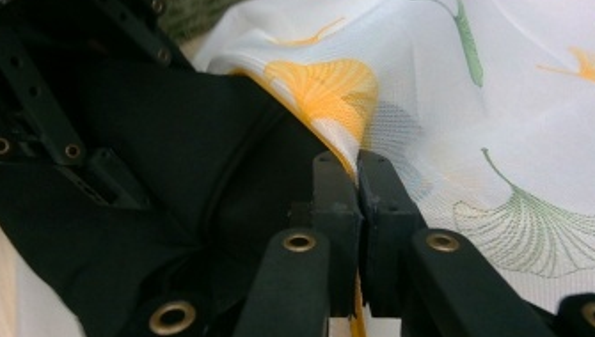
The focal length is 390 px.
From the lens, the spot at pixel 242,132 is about 6.8 inches away.
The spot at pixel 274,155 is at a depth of 7.0 inches.
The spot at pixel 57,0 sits 6.0 inches from the camera.
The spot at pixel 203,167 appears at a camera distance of 6.7 inches.
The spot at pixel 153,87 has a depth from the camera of 7.2 inches.
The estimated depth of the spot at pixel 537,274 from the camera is 7.5 inches.
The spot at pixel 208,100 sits 7.0 inches from the camera.
